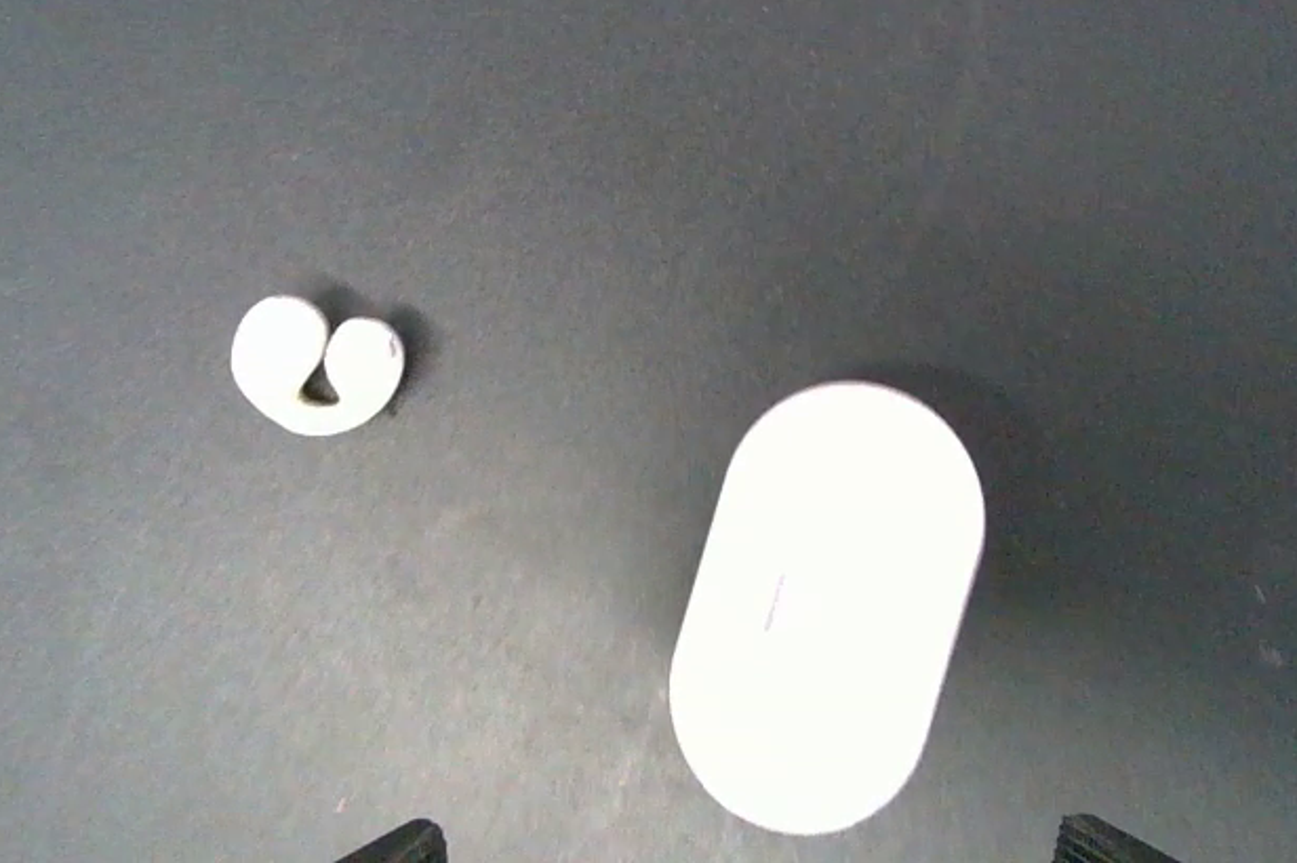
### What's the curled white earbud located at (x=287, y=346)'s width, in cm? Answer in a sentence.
The width of the curled white earbud located at (x=287, y=346) is 2.0 centimetres.

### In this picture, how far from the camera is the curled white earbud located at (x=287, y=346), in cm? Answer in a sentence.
The range from the camera to the curled white earbud located at (x=287, y=346) is 15.8 centimetres.

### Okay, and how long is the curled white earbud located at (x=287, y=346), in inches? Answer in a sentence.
The actual length of the curled white earbud located at (x=287, y=346) is close to 1.1 inches.

